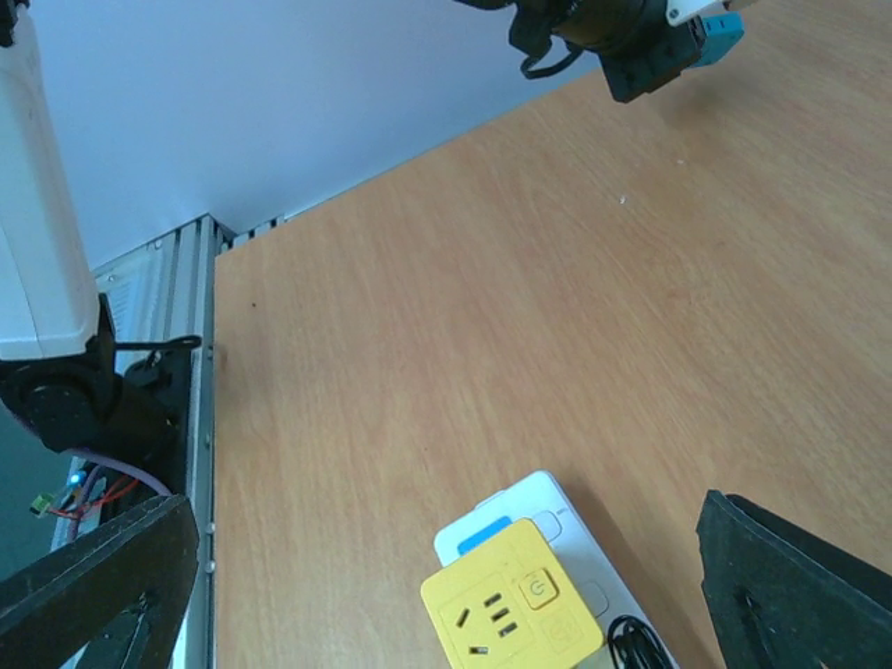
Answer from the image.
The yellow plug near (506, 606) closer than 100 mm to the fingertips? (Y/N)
N
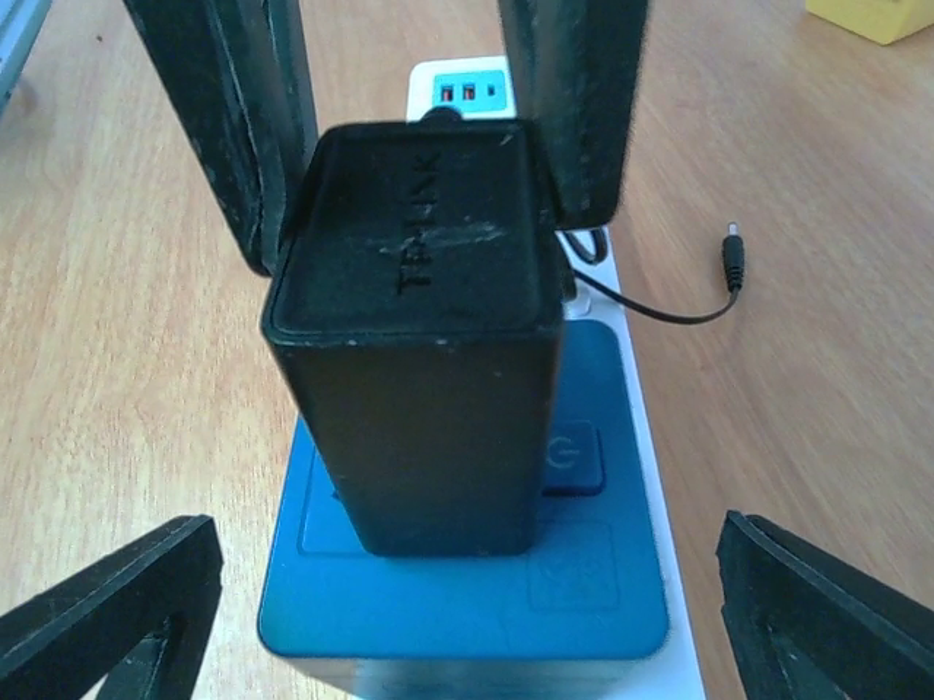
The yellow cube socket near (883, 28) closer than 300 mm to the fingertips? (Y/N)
N
